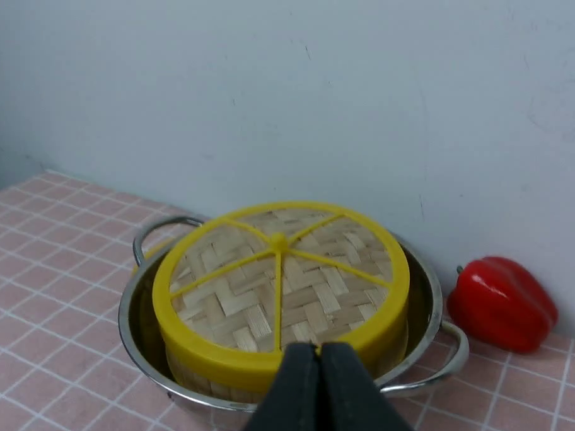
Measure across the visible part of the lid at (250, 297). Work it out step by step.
Physical size ≈ 22.1 cm
Opposite edges: (161, 326), (401, 251)
Apparent size = √((401 − 161)² + (326 − 251)²) = 251 px
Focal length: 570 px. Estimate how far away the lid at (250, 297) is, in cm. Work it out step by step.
Distance = focal length × physical size ÷ apparent size = 570 × 22.1 ÷ 251 = 50.2 cm
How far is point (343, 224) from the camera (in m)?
0.55
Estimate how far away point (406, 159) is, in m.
0.56
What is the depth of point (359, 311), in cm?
46.1
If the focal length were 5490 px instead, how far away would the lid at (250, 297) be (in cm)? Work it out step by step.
Distance = focal length × physical size ÷ apparent size = 5490 × 22.1 ÷ 251 = 483.4 cm
